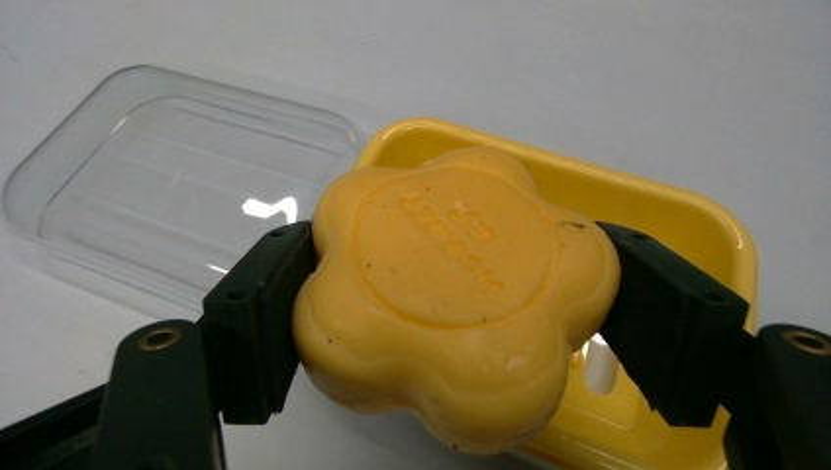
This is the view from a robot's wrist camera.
For the log: distance between the flower-shaped soap at (457, 294) and the yellow dish at (604, 425)? A rough figure will do. Say it as you would aloud. Four inches.
I'd like to know the width of the flower-shaped soap at (457, 294). A rough figure will do. Say it as you would aloud. Two inches.
Which is farther away in this picture, the yellow dish at (604, 425) or the flower-shaped soap at (457, 294)? The yellow dish.
